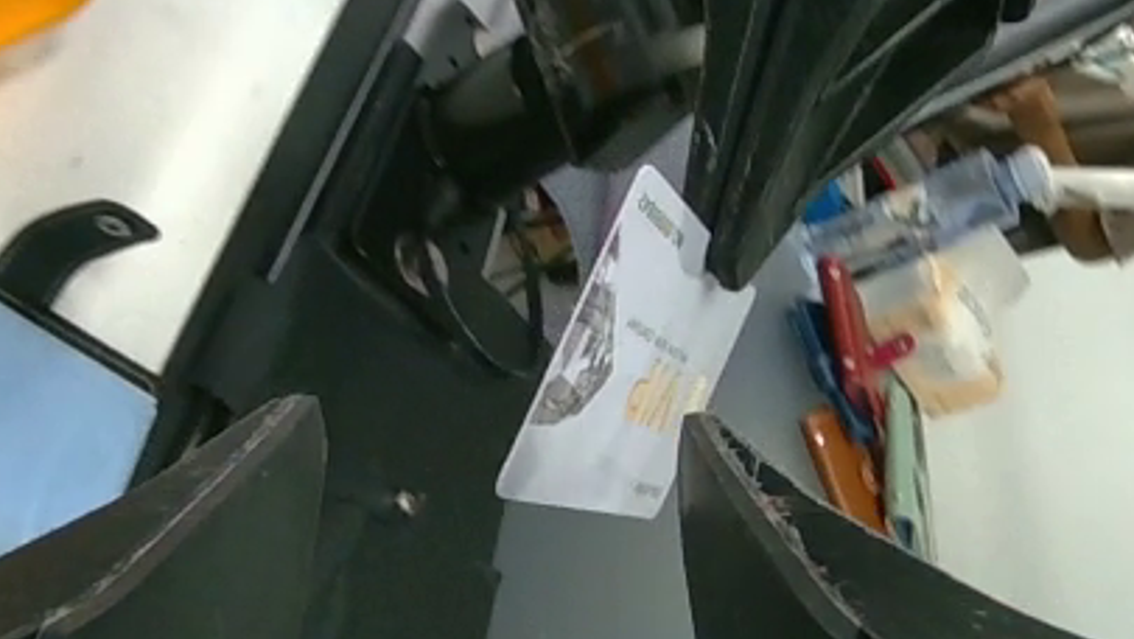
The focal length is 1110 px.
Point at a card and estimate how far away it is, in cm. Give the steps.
Pixel: (645, 346)
Endpoints: (574, 505), (699, 226)
Size in pixels = √((699 - 574)² + (505 - 226)²) = 306 px
Actual size ≈ 5.2 cm
Distance from the camera = focal length · actual size / size in pixels = 1110 · 5.2 / 306 = 18.9 cm
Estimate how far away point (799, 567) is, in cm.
9.0
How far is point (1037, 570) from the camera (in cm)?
237.3
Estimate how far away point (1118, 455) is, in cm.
241.6
